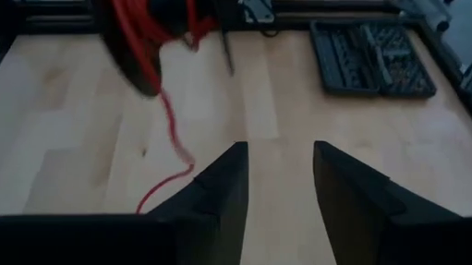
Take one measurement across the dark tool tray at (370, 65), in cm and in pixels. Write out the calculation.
Real size ≈ 17.3 cm
Edge pixels: (317, 55), (418, 59)
Size in the image = √((418 − 317)² + (59 − 55)²) = 101 px
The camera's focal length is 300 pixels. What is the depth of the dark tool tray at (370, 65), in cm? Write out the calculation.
Depth = focal length × real size / size in the image = 300 × 17.3 / 101 = 51.4 cm
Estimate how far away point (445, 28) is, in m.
1.905
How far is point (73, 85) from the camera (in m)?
0.442
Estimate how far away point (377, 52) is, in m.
0.491
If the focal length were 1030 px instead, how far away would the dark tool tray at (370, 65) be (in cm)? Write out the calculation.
Depth = focal length × real size / size in the image = 1030 × 17.3 / 101 = 176.4 cm
